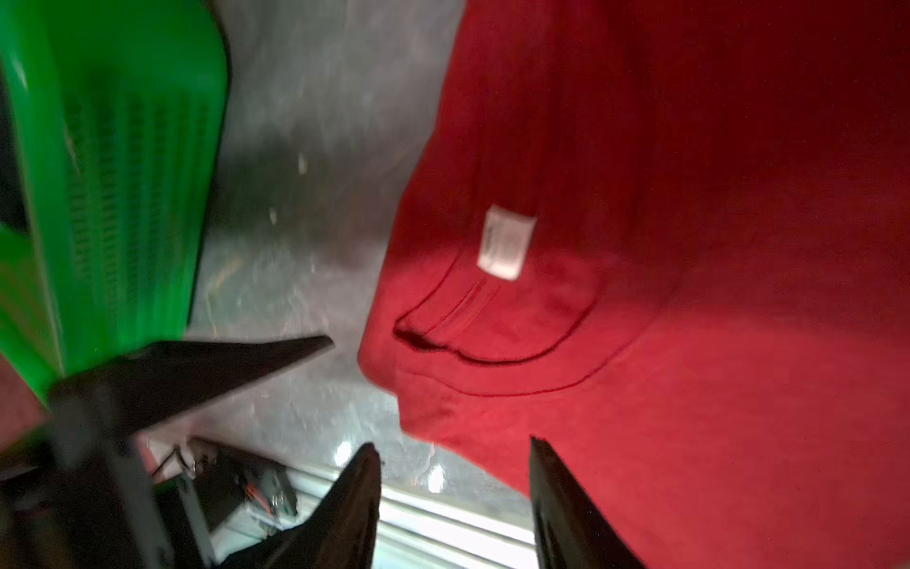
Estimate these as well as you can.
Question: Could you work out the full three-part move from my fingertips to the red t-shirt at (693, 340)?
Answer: 92 millimeters right, 15 millimeters up and 37 millimeters forward to get there.

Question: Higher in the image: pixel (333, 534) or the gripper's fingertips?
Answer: The gripper's fingertips are higher in the image.

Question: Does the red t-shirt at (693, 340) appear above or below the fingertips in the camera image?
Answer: In the camera image, the red t-shirt at (693, 340) is above the fingertips.

